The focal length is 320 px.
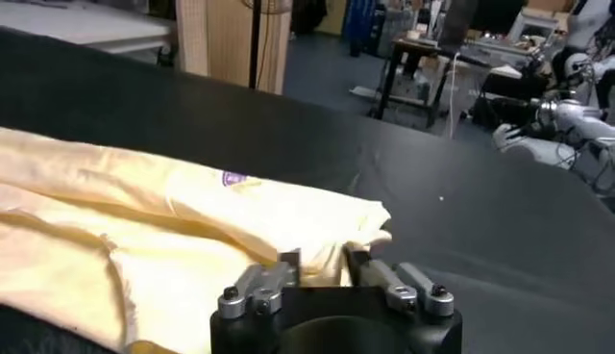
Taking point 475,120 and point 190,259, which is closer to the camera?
point 190,259

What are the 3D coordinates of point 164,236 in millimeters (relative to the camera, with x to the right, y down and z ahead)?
(-122, 45, 265)

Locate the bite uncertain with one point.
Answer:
(318, 265)

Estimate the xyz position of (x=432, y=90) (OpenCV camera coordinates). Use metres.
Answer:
(1.407, -1.042, 3.581)

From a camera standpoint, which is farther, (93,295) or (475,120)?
(475,120)

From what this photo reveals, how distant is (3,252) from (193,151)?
0.682 feet

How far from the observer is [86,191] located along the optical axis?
28.5 centimetres

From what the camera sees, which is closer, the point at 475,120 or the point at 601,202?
the point at 601,202

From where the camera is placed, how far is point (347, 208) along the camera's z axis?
296 mm

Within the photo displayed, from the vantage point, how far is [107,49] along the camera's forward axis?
0.923m

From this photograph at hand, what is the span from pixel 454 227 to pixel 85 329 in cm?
34.0

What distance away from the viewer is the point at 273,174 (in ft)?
1.273

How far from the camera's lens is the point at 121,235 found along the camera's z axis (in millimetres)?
258

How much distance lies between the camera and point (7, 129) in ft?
1.165

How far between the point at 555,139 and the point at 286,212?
280.7 centimetres

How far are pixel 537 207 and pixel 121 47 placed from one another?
1.136m

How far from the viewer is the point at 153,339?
0.741ft

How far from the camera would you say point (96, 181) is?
0.292 meters
